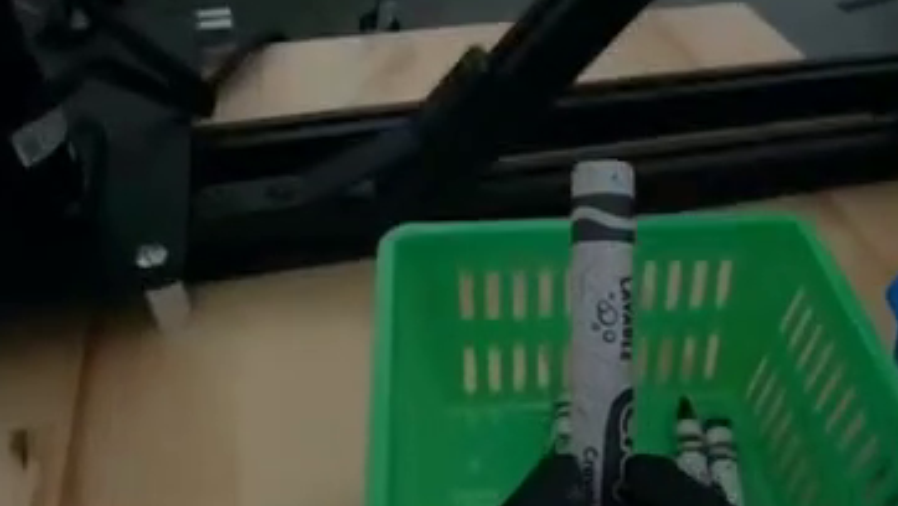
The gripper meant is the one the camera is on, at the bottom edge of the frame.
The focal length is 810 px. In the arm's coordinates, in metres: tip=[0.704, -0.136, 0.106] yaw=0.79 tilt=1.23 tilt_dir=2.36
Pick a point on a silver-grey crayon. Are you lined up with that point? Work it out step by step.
Silver-grey crayon: pixel (599, 328)
Spot straight below the gripper: (617, 496)
Offset right in the image ≈ -0.003 m
Offset up in the image ≈ 0.008 m
Image right, in the arm's axes = (cos(yaw), sin(yaw)) = (cos(0.79), sin(0.79)) = (0.704, 0.710)
Image up, in the arm's axes = (-sin(yaw), cos(yaw)) = (-0.710, 0.704)
Move = offset right · image right + offset up · image up = -0.003 · (0.704, 0.710) + 0.008 · (-0.710, 0.704) = (-0.008, 0.004) m
Goal = tip + move = (0.704, -0.136) + (-0.008, 0.004) = (0.696, -0.132) m
Distance to move = √((-0.008)² + 0.004²) = 0.009 m
Lined up (within 0.02 m)? 0.009 < 0.02, so yes
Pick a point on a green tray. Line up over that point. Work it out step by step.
Green tray: pixel (487, 328)
Spot straight below the gripper: (617, 496)
Offset right in the image ≈ -0.026 m
Offset up in the image ≈ 0.098 m
Image right, in the arm's axes = (cos(yaw), sin(yaw)) = (cos(0.79), sin(0.79)) = (0.704, 0.710)
Image up, in the arm's axes = (-sin(yaw), cos(yaw)) = (-0.710, 0.704)
Move = offset right · image right + offset up · image up = -0.026 · (0.704, 0.710) + 0.098 · (-0.710, 0.704) = (-0.088, 0.051) m
Goal = tip + move = (0.704, -0.136) + (-0.088, 0.051) = (0.616, -0.085) m
Distance to move = √((-0.088)² + 0.051²) = 0.102 m
Lined up before the move (within 0.02 m)? 0.102 ≥ 0.02, so no
